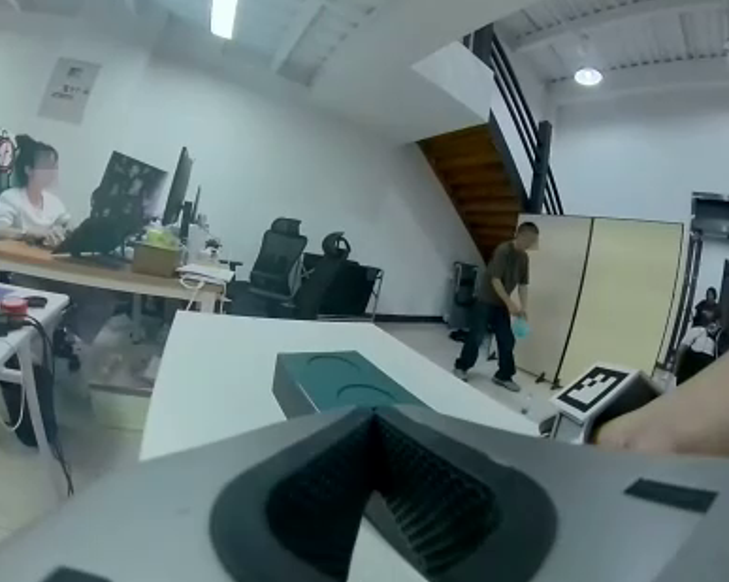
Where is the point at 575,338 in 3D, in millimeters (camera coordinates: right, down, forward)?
(2531, 619, 2924)

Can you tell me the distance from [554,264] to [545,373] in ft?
4.65

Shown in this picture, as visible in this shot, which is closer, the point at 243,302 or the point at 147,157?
the point at 243,302

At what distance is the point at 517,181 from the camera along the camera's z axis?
3757mm

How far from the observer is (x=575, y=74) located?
15.735 feet

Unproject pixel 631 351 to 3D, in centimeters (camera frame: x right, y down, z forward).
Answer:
(289.1, 73.2, 235.4)

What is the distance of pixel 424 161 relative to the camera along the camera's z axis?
4.64 meters

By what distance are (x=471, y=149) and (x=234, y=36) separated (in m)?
3.60

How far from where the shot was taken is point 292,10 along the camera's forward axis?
2.01m

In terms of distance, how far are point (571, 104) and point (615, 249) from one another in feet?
19.15

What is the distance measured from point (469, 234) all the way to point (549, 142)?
7.890 feet

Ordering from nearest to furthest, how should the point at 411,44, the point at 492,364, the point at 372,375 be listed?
the point at 372,375 < the point at 411,44 < the point at 492,364

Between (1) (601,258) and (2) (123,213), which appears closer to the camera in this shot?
(2) (123,213)

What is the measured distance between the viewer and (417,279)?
502.1 centimetres

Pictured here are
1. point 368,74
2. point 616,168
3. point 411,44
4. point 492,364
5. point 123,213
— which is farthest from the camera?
point 616,168

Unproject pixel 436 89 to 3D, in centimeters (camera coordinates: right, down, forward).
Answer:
(71.0, -203.9, 240.1)

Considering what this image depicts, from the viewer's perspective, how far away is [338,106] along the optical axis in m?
3.35

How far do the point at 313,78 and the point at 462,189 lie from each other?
10.342 feet

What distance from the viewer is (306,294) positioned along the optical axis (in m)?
2.30

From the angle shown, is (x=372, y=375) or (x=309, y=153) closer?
(x=372, y=375)

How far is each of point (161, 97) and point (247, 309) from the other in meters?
2.77

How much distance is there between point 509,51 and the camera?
471.9 centimetres

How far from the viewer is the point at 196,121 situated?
107.93 inches
